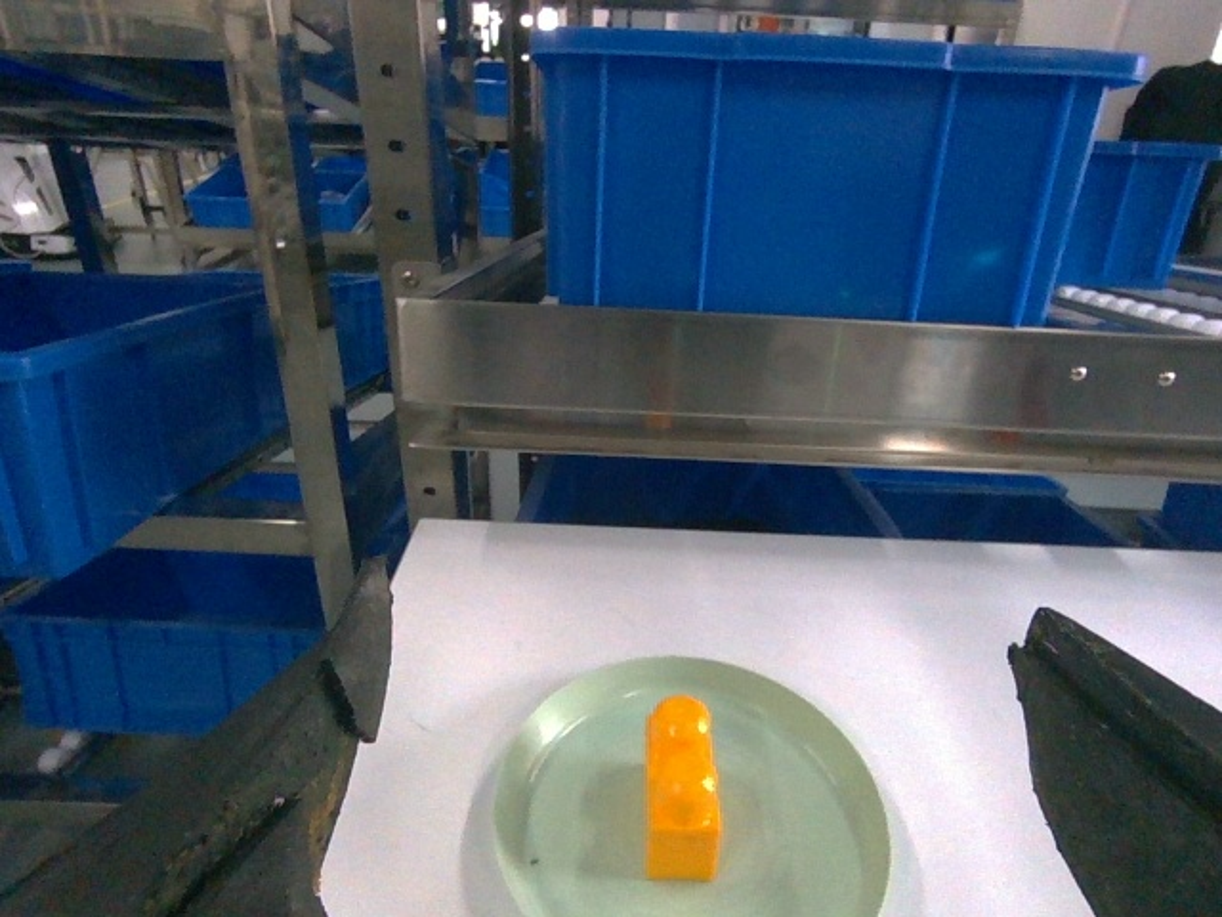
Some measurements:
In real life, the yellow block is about 3 inches long.
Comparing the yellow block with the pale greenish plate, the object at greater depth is the pale greenish plate.
